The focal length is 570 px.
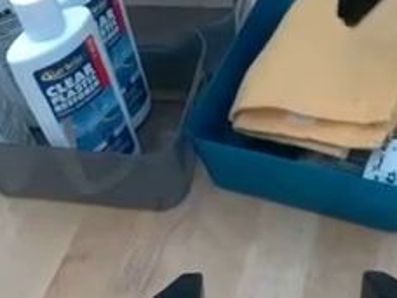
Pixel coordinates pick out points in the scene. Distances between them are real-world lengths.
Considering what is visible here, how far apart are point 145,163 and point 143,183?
2.8cm

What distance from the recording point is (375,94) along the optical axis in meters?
0.418

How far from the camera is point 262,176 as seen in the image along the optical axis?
1.361 ft

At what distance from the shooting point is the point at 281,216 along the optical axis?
1.443 feet

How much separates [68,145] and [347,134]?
20.5 cm

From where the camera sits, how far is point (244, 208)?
45.1 cm

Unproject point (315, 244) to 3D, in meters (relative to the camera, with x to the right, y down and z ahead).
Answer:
(0.089, 0.073, 0.419)

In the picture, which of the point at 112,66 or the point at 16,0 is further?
the point at 112,66

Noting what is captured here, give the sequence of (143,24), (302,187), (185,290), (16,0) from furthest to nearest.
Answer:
(143,24) > (302,187) > (16,0) > (185,290)

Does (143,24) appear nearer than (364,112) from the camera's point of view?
No

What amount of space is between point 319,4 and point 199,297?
0.438 m

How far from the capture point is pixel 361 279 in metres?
0.396

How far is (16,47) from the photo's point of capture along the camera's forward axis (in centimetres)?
37.1

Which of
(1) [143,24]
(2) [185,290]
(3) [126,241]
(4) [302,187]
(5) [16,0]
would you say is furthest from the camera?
(1) [143,24]

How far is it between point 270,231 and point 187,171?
0.081 meters

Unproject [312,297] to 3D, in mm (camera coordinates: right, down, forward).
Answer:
(82, 106, 394)

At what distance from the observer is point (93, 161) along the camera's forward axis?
41.7 centimetres

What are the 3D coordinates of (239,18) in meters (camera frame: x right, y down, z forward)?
(0.037, -0.115, 0.510)

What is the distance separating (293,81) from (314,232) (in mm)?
118

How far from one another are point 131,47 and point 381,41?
203mm

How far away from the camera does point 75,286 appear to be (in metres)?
0.428

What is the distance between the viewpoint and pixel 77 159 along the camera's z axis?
16.50 inches
